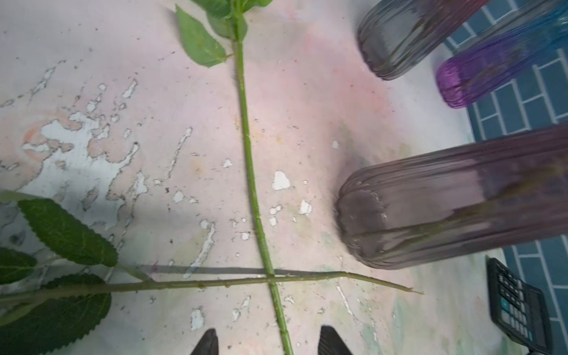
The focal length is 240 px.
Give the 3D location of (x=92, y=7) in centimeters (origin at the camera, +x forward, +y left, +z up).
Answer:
(17.0, 13.4, 11.1)

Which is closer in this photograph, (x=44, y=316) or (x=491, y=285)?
(x=44, y=316)

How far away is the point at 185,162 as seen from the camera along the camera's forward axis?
17.7 cm

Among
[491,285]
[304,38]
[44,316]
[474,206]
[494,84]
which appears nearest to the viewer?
[44,316]

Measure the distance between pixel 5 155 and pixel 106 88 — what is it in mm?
66

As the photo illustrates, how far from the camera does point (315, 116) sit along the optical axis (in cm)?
28.8

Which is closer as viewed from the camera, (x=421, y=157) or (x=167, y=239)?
(x=167, y=239)

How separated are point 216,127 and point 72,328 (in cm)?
15.2

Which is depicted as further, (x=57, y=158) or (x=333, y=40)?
(x=333, y=40)

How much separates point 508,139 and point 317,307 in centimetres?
18.9

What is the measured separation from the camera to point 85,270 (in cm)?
12.2

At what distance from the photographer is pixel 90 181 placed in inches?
5.44

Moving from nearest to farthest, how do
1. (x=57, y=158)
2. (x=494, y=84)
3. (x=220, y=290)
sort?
(x=57, y=158), (x=220, y=290), (x=494, y=84)

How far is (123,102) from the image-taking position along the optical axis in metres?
0.163

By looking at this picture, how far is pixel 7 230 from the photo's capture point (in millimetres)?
110

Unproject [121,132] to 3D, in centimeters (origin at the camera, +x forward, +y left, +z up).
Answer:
(15.7, 10.9, 2.8)

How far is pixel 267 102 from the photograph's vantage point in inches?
9.74

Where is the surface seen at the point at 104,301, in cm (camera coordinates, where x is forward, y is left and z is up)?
(11.7, 9.5, -6.1)

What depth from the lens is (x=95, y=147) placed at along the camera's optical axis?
0.145m

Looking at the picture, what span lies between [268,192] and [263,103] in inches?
3.36

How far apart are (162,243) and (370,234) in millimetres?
179

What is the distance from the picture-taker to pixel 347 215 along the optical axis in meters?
0.245

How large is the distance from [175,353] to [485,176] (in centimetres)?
24.1
